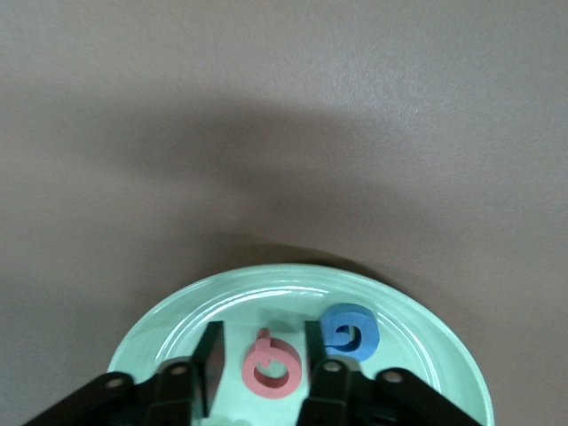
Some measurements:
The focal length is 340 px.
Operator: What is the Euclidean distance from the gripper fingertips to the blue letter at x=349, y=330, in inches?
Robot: Around 1.7 inches
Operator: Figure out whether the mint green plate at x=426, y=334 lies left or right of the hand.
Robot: Right
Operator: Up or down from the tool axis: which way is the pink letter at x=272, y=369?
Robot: Down
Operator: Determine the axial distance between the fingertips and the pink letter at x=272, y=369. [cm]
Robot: Around 2.1 centimetres
